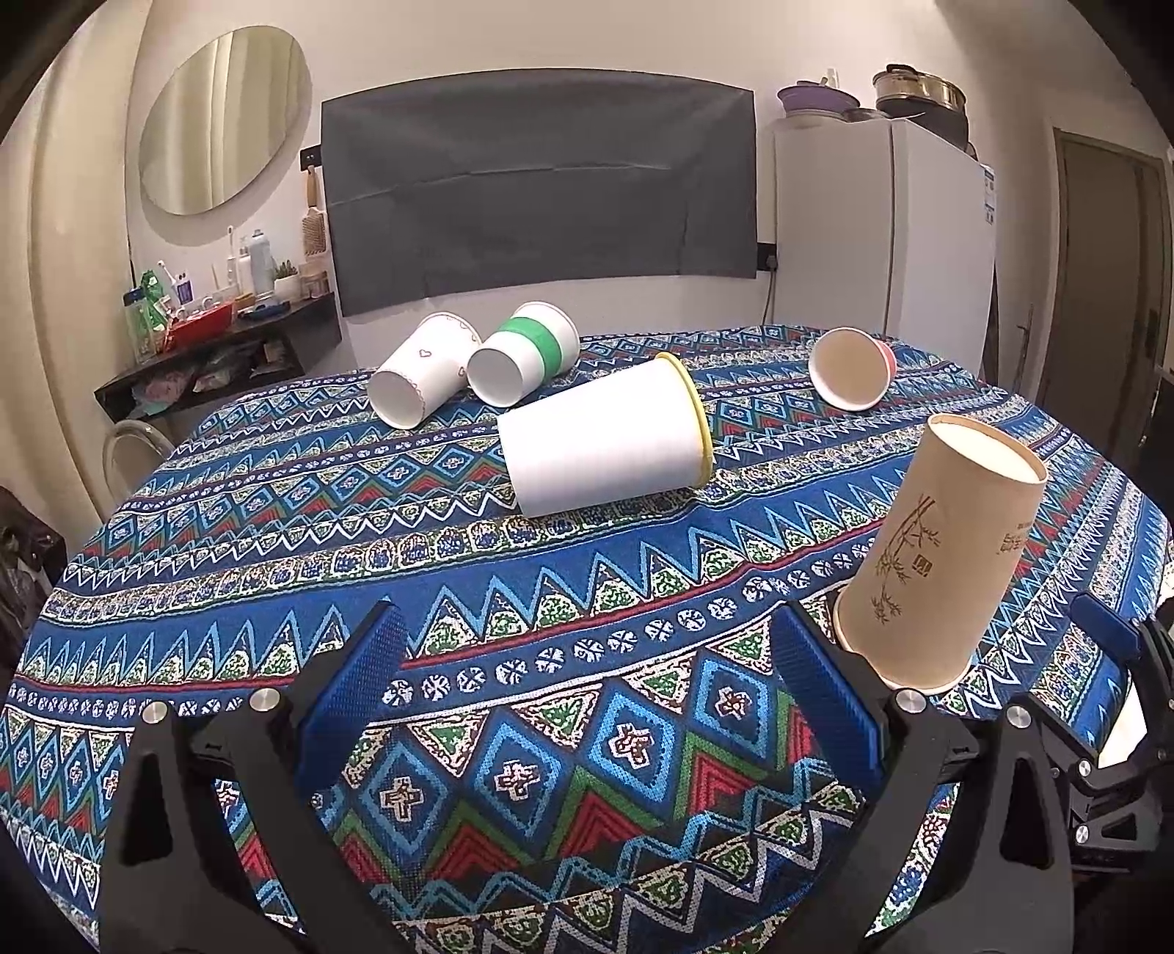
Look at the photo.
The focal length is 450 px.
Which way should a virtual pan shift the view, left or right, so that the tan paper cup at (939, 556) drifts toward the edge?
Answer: left
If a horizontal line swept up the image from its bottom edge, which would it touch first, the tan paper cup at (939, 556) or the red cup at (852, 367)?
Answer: the tan paper cup
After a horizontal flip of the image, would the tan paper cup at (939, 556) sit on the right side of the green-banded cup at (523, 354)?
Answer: no
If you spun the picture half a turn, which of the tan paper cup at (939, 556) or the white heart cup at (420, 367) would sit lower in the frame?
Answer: the white heart cup
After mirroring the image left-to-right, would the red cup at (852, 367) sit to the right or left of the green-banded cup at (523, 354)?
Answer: left
